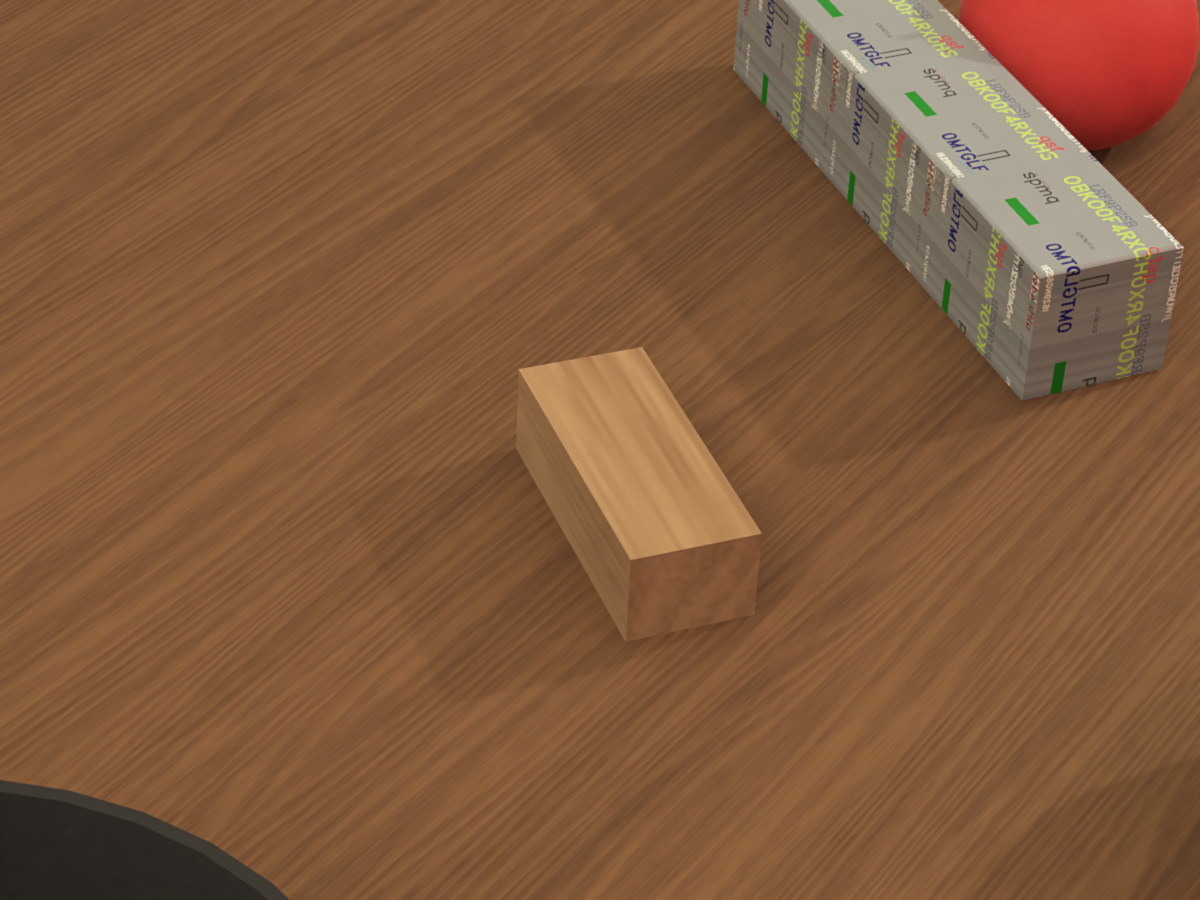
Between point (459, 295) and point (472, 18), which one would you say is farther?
point (472, 18)

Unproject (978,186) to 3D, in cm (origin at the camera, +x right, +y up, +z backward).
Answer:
(10.0, 7.0, -86.1)

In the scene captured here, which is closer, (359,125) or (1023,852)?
(1023,852)

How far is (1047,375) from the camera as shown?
850 mm

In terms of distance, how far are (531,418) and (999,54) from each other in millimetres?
202

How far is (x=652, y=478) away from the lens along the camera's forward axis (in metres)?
0.78

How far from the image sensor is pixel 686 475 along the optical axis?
78.1cm

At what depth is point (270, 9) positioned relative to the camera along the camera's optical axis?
1.00m

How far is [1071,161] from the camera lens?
2.864ft

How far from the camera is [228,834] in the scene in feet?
2.33

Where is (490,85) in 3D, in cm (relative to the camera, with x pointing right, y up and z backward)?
(-3.3, 10.9, -97.0)

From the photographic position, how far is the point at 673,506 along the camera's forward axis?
30.35 inches

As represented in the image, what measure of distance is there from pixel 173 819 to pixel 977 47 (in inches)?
13.67

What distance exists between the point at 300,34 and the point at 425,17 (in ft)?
0.13

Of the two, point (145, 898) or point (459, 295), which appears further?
point (459, 295)

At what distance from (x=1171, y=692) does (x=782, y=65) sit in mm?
264

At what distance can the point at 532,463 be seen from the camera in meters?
0.82

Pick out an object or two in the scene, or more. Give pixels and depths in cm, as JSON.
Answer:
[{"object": "box", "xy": [969, 186], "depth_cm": 86.1}]
